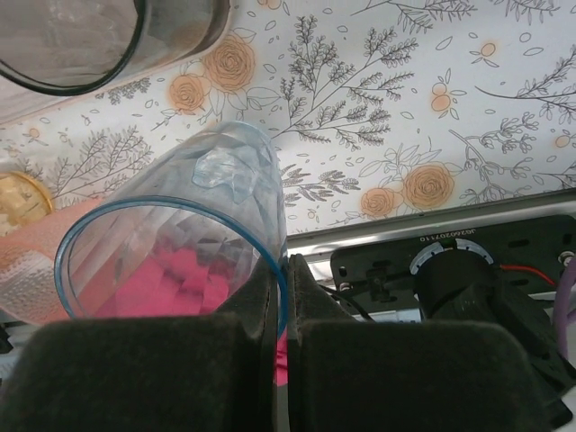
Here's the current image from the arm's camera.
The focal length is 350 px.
Judging by eye, point 429,32 is 23.5 cm from the camera.
Of point 92,365 and point 45,105, the one in front from the camera's view is point 92,365.
Relative to the camera, point 260,25 sits at a depth of 24.6 cm.
